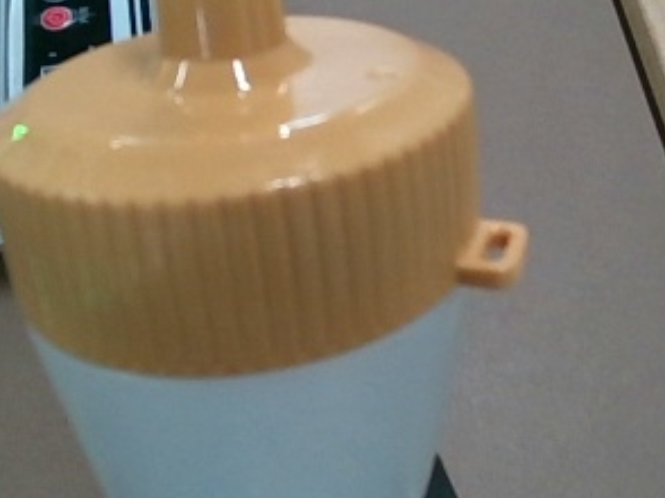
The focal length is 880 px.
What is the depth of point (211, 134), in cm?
7.8
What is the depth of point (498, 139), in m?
0.341
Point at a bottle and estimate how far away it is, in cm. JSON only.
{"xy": [243, 229], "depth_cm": 7.4}
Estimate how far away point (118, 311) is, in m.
0.078
